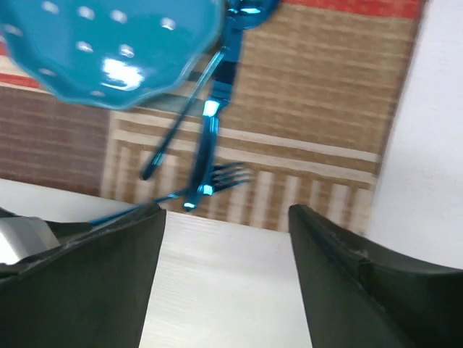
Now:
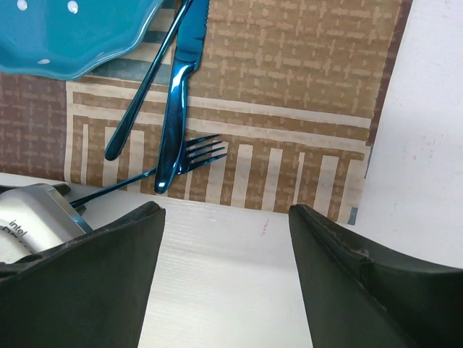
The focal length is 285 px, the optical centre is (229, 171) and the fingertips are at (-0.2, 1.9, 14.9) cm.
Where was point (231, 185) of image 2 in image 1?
[250, 207]
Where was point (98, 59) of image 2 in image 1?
[143, 93]
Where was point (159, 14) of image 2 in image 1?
[200, 58]
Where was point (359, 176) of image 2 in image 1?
[365, 204]
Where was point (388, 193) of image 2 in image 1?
[392, 221]
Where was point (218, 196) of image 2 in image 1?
[238, 216]
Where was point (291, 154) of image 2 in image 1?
[305, 182]
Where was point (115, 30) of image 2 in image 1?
[159, 69]
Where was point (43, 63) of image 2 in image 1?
[94, 94]
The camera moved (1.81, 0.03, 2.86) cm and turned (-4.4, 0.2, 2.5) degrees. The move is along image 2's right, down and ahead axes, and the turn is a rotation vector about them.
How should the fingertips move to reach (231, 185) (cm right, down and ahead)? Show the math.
Match in image 1: (250, 207)
Lens distortion: small
Without the rotation = (250, 207) rotated by (4.4, -0.2, -2.5) degrees = (250, 184)
Shift in x = 250 − 231 = 19 px
Pixels from centre = 250 − 229 = 21 px
Depth = (focal length × move right − pixels from centre × move ahead) ÷ shift = (285 × 1.81 − 21 × 2.86) ÷ 19 = (515.85 − 60.06) ÷ 19 = 455.79 ÷ 19 = 24.0 cm
Right of the camera = (x − centre x) × depth ÷ focal length = (231 − 229) × 24.0 ÷ 285 = 0.2 cm
Down from the camera = (y − centre y) × depth ÷ focal length = (185 − 171) × 24.0 ÷ 285 = 1.2 cm
From the fingertips = (right, down, depth) − fingertips = (0.2, 1.2, 24.0) − (-0.2, 1.9, 14.9) = (0.4, -0.7, 9.1) cm
Between the fingers? no
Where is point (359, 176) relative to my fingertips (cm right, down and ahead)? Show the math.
Match in image 1: (365, 204)
Lens distortion: small
Without the rotation = (365, 204) rotated by (4.4, -0.2, -2.5) degrees = (364, 176)
Shift in x = 364 − 359 = 5 px, too small to triangulate
Depth by eye ≈ 22.5 cm
Right of the camera = (x − centre x) × depth ÷ focal length = (359 − 229) × 22.5 ÷ 285 = 10.3 cm
Down from the camera = (y − centre y) × depth ÷ focal length = (176 − 171) × 22.5 ÷ 285 = 0.4 cm
From the fingertips = (right, down, depth) − fingertips = (10.3, 0.4, 22.5) − (-0.2, 1.9, 14.9) = (10.5, -1.5, 7.6) cm
Between the fingers? no
